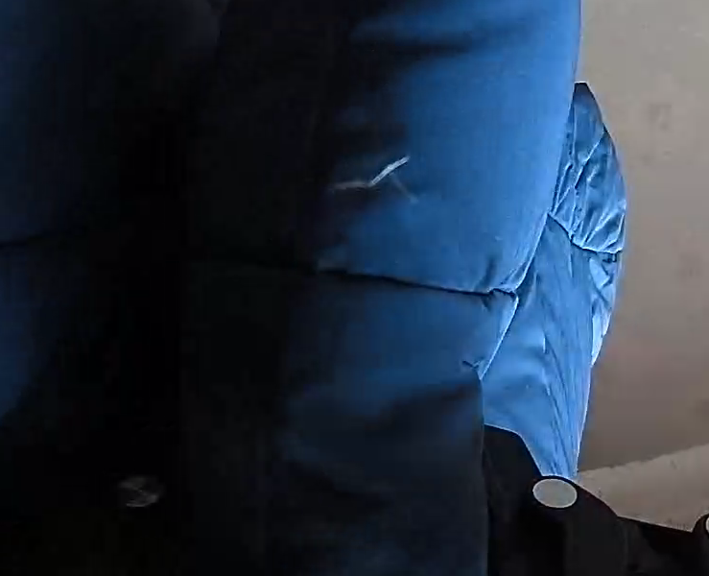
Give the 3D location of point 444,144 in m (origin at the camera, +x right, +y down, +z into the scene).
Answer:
(0.012, -0.019, 0.078)

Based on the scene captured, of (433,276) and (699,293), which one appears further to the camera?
(699,293)

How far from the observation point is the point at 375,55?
7.5 centimetres

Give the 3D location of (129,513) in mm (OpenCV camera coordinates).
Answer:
(-31, 33, 77)

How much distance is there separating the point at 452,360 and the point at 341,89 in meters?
0.039

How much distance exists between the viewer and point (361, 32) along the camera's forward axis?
7.5cm

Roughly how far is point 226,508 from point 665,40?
149.9cm

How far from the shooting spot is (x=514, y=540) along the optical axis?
7.9 cm

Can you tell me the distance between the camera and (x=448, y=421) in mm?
79

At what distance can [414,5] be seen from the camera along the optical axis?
7.5cm

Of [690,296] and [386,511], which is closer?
[386,511]

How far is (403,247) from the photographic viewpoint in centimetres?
7.8

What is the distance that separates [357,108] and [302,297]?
2.6cm

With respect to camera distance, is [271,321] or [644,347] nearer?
[271,321]

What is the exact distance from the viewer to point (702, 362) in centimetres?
127.3

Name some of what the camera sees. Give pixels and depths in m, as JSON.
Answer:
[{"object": "jacket", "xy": [400, 34], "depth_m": 0.075}]

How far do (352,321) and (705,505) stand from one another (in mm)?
1270

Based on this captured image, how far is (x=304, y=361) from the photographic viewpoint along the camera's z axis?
7.6cm
